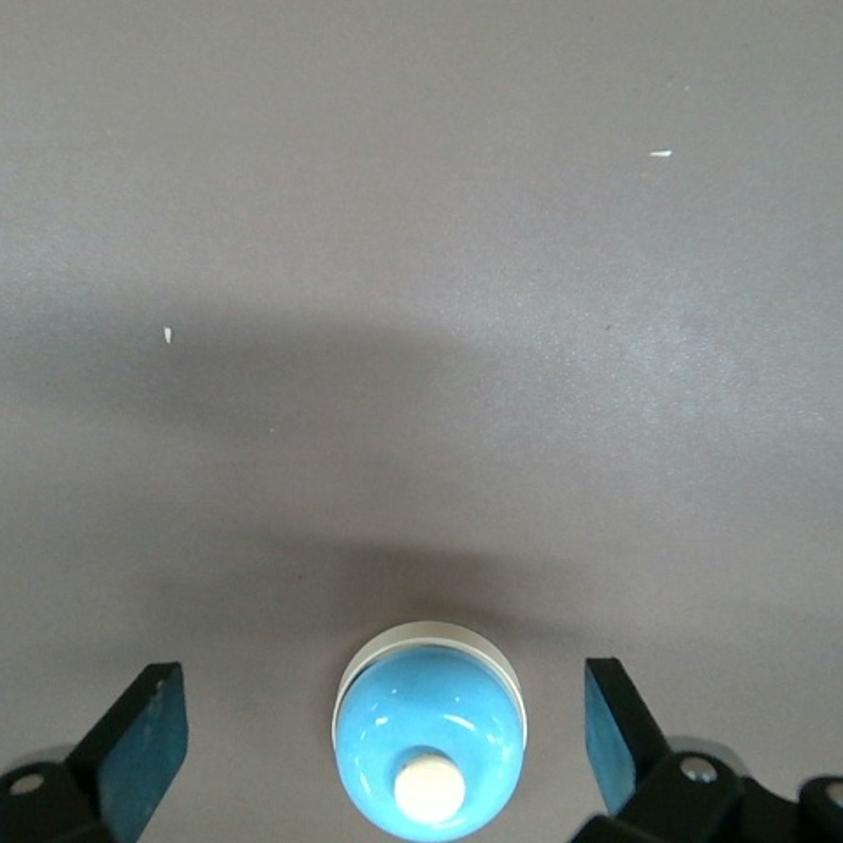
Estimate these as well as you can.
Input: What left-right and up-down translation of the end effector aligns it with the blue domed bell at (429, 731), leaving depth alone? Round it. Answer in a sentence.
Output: The gripper is lined up with the blue domed bell at (429, 731) once it moves 1 centimeter to the right and 3 centimeters down.
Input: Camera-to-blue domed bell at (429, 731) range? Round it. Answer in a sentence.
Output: The photo places the blue domed bell at (429, 731) at a depth of 19 centimeters.
